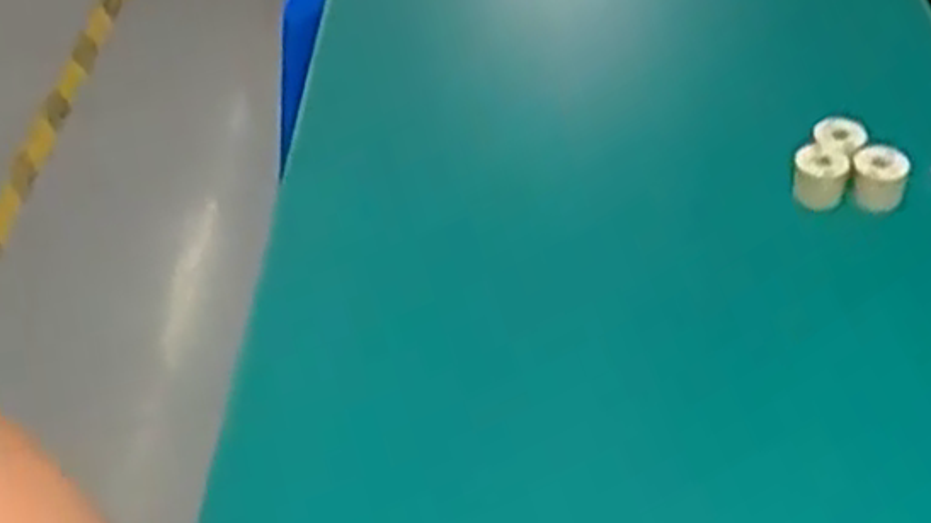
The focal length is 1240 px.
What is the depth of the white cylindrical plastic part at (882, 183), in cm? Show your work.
Endpoints: (881, 143), (881, 213)
Physical size ≈ 2.7 cm
Size in the image = 213 − 143 = 70 px
Depth = focal length × physical size ÷ size in the image = 1240 × 2.7 ÷ 70 = 47.8 cm
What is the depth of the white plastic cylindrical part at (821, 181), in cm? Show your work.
Endpoints: (816, 143), (816, 212)
Physical size ≈ 2.7 cm
Size in the image = 212 − 143 = 69 px
Depth = focal length × physical size ÷ size in the image = 1240 × 2.7 ÷ 69 = 48.5 cm
